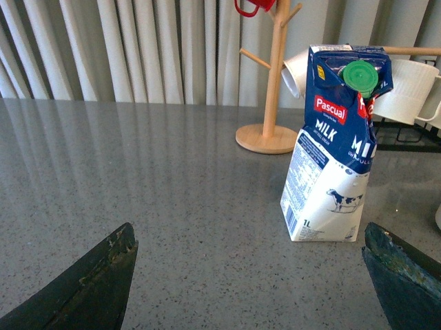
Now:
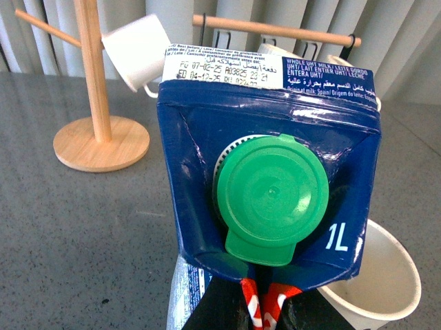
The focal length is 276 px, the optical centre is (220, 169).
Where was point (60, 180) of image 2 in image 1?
[248, 157]
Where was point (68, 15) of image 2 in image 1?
[232, 61]
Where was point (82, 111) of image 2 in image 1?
[241, 123]
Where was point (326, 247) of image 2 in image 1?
moved
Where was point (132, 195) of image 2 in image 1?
hidden
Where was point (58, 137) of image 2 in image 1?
[237, 133]
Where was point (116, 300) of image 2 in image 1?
hidden
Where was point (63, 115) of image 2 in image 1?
[230, 125]
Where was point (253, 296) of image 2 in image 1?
on the gripper
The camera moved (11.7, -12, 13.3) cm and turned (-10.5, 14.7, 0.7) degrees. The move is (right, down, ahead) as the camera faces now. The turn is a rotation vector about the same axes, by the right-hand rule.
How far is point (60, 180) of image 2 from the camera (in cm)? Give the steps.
Match in image 1: (248, 157)
Lens distortion: small
Without the rotation = (248, 157) rotated by (10.5, -14.7, -0.7) degrees = (176, 105)
Parallax in x = 176 - 60 = 116 px
Pixels from centre = 176 - 220 = -44 px
Depth = (focal length * move right - pixels from centre * move ahead) / parallax = (276 * 11.7 - (-44) * 13.3) / 116 = (3229.2 - (-585.2)) / 116 = 3814.4 / 116 = 32.9 cm
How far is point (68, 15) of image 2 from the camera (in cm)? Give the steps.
Match in image 1: (232, 61)
Lens distortion: small
Without the rotation = (232, 61) rotated by (10.5, -14.7, -0.7) degrees = (156, -6)
Parallax in x = 156 - 68 = 88 px
Pixels from centre = 156 - 220 = -64 px
Depth = (focal length * move right - pixels from centre * move ahead) / parallax = (276 * 11.7 - (-64) * 13.3) / 88 = (3229.2 - (-851.2)) / 88 = 4080.4 / 88 = 46.4 cm
